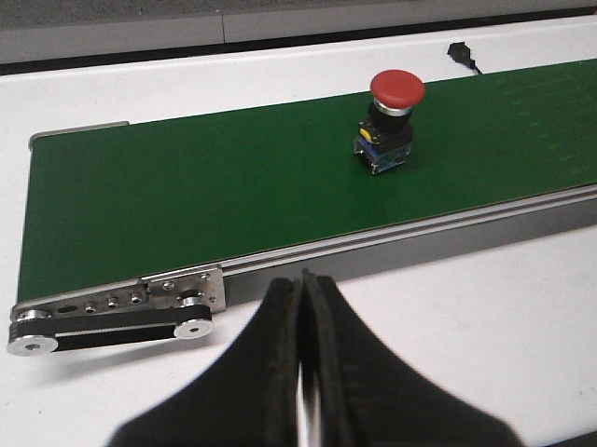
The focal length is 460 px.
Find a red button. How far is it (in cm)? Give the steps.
Pixel: (396, 88)
Edge pixels: (371, 89), (424, 89)
Size in the image = 424 − 371 = 53 px
True size ≈ 3.6 cm
Distance from the camera = focal length × true size ÷ size in the image = 460 × 3.6 ÷ 53 = 31.2 cm
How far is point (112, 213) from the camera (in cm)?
33.7
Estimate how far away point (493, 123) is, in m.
0.420
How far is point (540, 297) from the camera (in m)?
0.399
